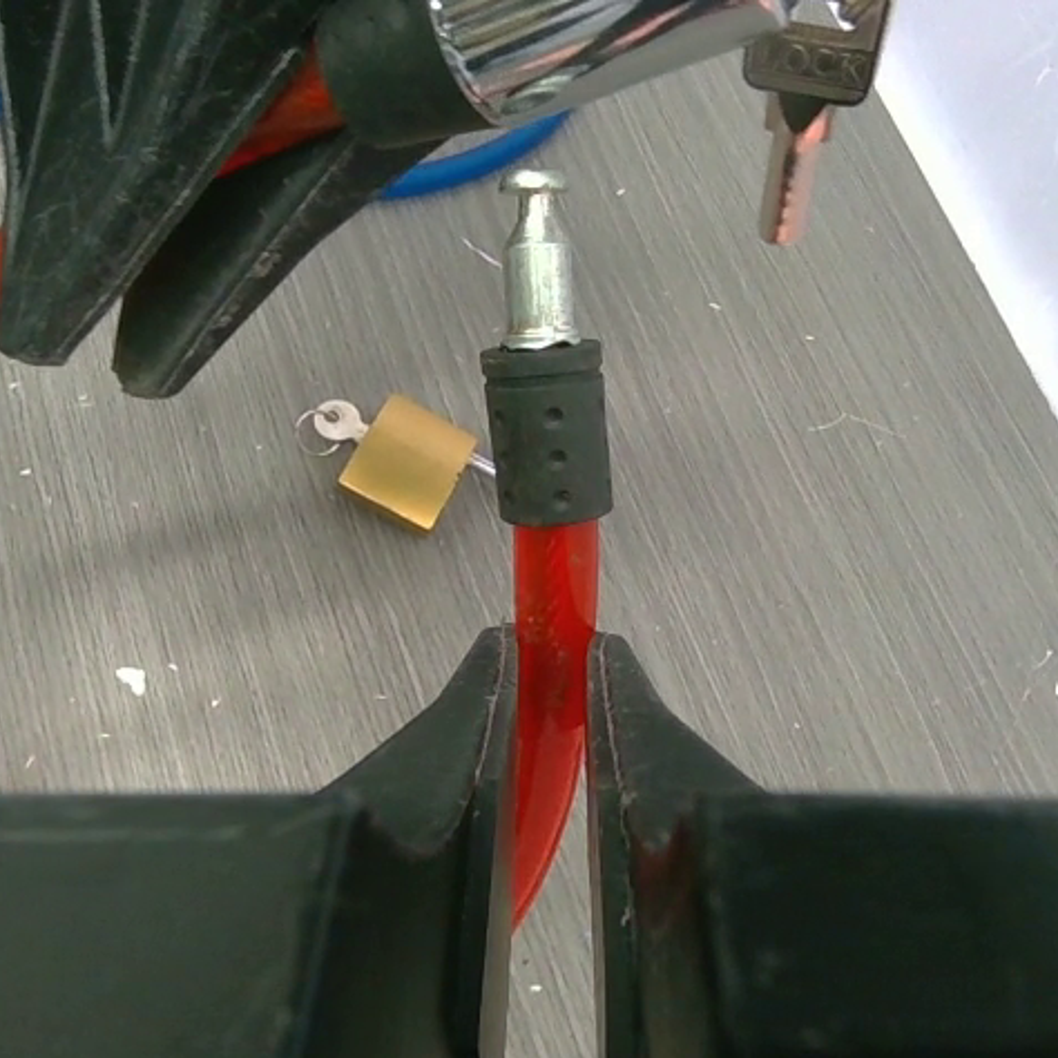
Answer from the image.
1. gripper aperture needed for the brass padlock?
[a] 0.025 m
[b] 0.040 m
b
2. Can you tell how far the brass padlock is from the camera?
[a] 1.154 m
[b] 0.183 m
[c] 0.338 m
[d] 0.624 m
c
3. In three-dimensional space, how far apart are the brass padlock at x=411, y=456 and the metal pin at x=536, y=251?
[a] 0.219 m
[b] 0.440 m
a
